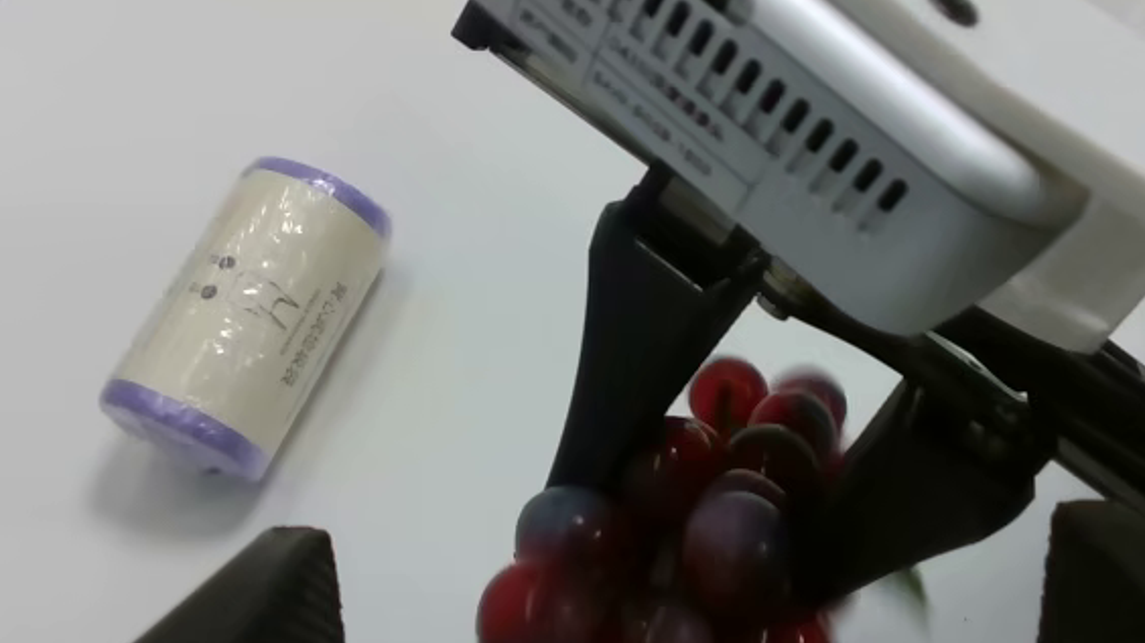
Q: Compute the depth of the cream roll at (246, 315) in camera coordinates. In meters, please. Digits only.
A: 0.462
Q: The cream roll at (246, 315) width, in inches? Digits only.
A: 2.5
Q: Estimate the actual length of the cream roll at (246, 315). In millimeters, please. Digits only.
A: 117
